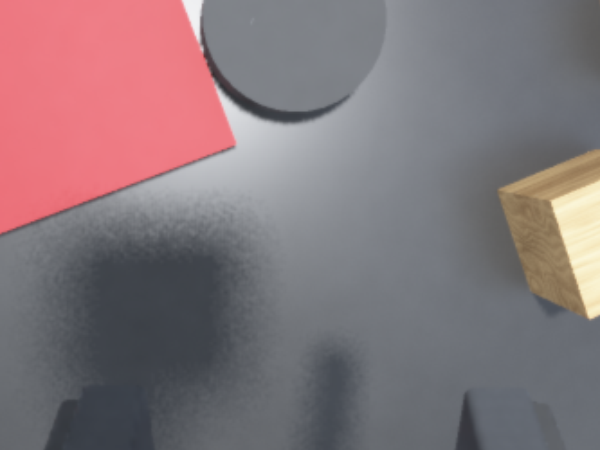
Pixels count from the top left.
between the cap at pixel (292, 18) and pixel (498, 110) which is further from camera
pixel (498, 110)
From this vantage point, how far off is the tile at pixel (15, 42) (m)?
0.206
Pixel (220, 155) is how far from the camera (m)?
0.228
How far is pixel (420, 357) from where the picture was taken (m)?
0.246
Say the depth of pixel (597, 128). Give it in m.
0.246
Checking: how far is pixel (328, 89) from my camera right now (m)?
0.208
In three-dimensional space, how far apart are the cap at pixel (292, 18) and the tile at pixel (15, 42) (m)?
0.076
